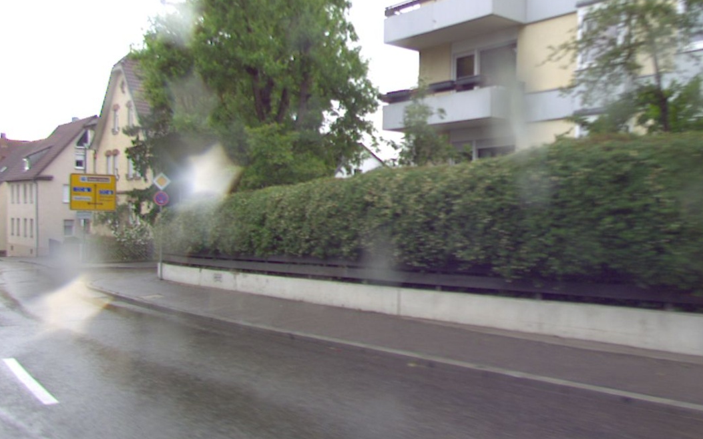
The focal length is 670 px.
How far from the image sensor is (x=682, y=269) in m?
6.82

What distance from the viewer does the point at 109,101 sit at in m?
48.4

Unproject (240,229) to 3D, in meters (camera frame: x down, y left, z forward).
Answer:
(0.24, 2.54, 16.08)

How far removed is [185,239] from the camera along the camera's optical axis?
19276mm

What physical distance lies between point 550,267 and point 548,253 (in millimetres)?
225

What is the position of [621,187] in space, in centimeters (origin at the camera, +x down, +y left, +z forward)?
(-37, -316, 745)

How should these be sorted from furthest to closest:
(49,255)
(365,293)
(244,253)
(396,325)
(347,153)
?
1. (49,255)
2. (347,153)
3. (244,253)
4. (365,293)
5. (396,325)

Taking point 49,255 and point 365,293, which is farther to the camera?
point 49,255

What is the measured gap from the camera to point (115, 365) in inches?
1625

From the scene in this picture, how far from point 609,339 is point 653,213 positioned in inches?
69.7

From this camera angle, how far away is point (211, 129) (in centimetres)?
2140

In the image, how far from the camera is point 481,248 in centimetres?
934

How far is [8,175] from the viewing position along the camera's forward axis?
250ft

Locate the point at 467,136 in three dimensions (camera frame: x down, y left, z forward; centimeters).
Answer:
(-251, -363, 2048)

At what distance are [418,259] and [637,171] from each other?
4.15 m

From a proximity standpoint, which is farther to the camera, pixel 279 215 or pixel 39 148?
pixel 39 148

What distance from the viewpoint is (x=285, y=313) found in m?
13.5

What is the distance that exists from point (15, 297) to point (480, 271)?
1642cm

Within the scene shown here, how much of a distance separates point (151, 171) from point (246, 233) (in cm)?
2413

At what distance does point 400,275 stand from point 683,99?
570 centimetres

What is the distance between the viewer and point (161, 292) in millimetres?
19631

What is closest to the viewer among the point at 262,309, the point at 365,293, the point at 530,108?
the point at 365,293

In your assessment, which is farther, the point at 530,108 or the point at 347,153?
the point at 347,153
